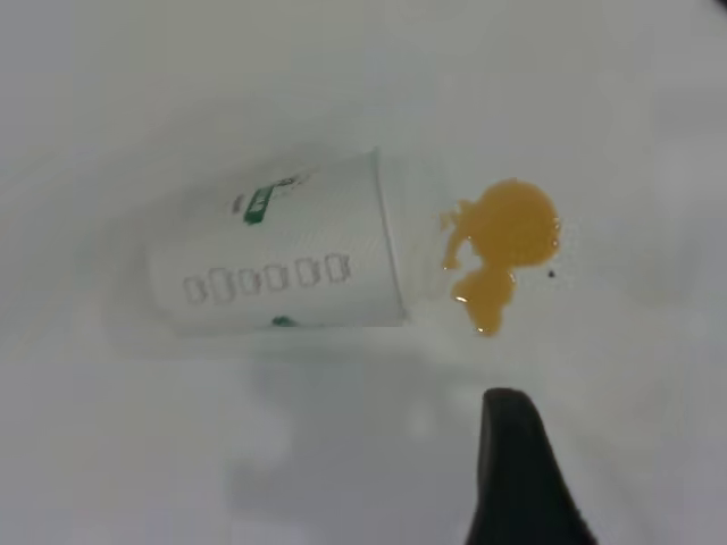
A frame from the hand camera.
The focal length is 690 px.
What's the distance to the stain from the camera position? Tell me briefly. (Use 'None' if it's out of view.) It's 41.1 centimeters away.
Going by depth from the camera, is pixel (662,418) the nearer one relative to the cup at (285,261)? Answer yes or no. (Use 'None' if it's out of view.) No
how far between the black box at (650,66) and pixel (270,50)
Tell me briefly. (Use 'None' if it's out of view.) None
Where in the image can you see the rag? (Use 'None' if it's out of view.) None
